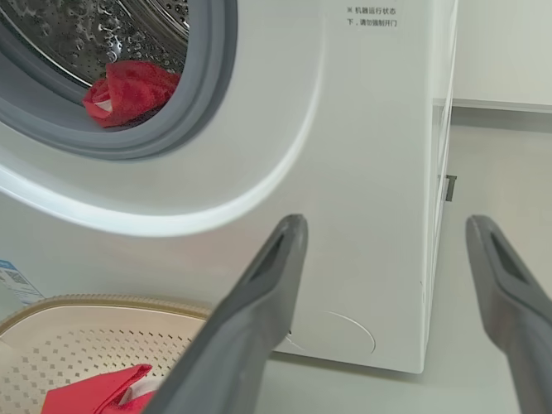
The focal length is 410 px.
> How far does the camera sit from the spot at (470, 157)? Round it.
77 cm
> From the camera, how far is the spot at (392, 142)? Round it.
26 cm
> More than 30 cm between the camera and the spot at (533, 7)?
Yes
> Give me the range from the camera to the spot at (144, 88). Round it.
41 cm
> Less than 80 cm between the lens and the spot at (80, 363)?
Yes
